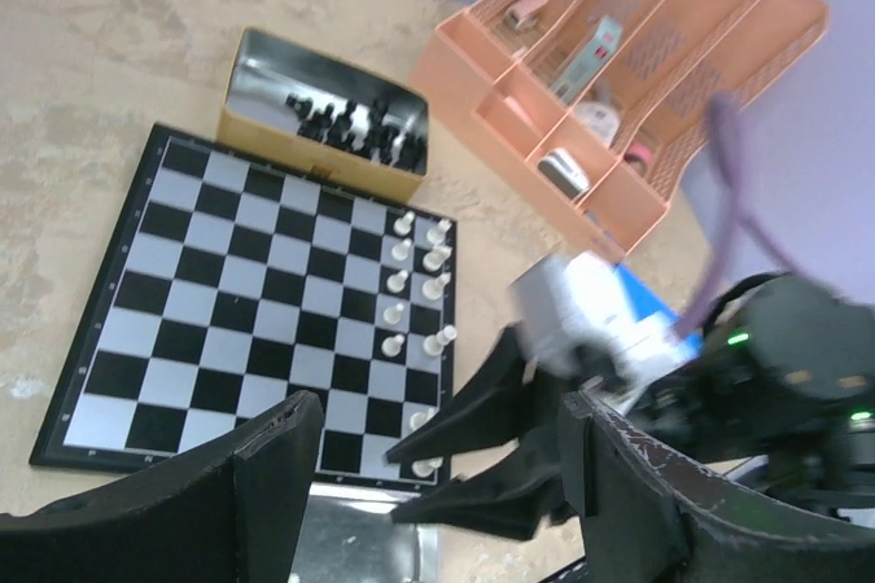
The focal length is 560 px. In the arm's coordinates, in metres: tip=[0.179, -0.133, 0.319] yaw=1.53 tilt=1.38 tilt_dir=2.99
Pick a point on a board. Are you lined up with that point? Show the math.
Board: at (240, 298)
Spot straight below the gripper: (252, 539)
Gap right in the picture ≈ -0.044 m
Gap up in the picture ≈ 0.170 m
Picture right, in the arm's axes = (cos(yaw), sin(yaw)) = (cos(1.53), sin(1.53)) = (0.041, 0.999)
Picture up, in the arm's axes = (-sin(yaw), cos(yaw)) = (-0.999, 0.041)
Move = gap right × picture right + gap up × picture up = -0.044 × (0.041, 0.999) + 0.170 × (-0.999, 0.041) = (-0.172, -0.037) m
Target = tip + move = (0.179, -0.133) + (-0.172, -0.037) = (0.007, -0.170) m
Distance to move = √((-0.172)² + (-0.037)²) = 0.176 m
Lined up (within 0.02 m)? 0.176 ≥ 0.02, so no
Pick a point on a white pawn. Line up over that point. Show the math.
White pawn: at (434, 285)
Spot straight below the gripper: (252, 539)
Gap right in the picture ≈ 0.116 m
Gap up in the picture ≈ 0.225 m
Picture right, in the arm's axes = (cos(yaw), sin(yaw)) = (cos(1.53), sin(1.53)) = (0.041, 0.999)
Picture up, in the arm's axes = (-sin(yaw), cos(yaw)) = (-0.999, 0.041)
Move = gap right × picture right + gap up × picture up = 0.116 × (0.041, 0.999) + 0.225 × (-0.999, 0.041) = (-0.220, 0.125) m
Target = tip + move = (0.179, -0.133) + (-0.220, 0.125) = (-0.041, -0.008) m
Distance to move = √((-0.220)² + 0.125²) = 0.253 m
Already lined up (within 0.02 m)? 0.253 ≥ 0.02, so no
